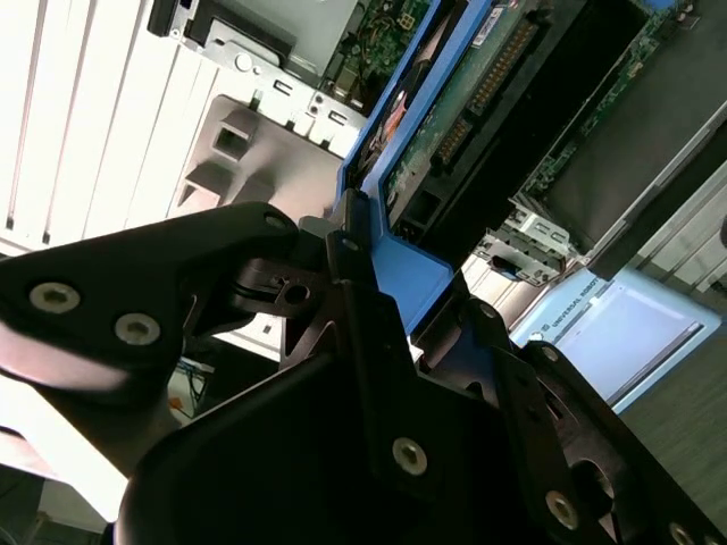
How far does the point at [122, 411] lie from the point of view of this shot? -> roughly 67 mm
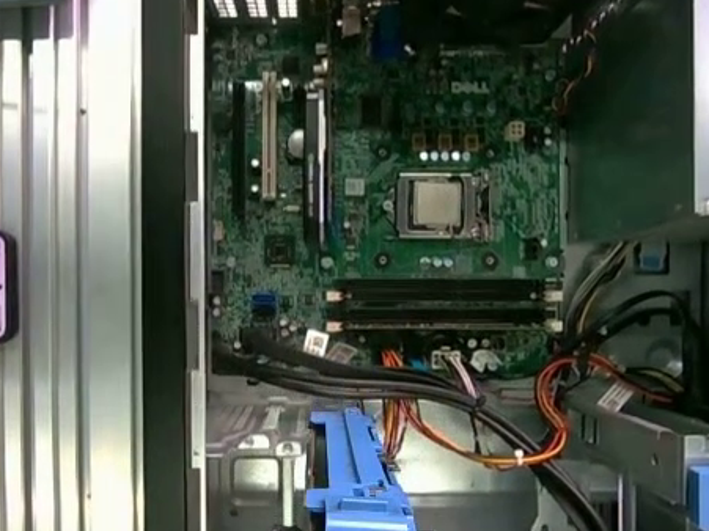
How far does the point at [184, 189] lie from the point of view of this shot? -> roughly 275 mm
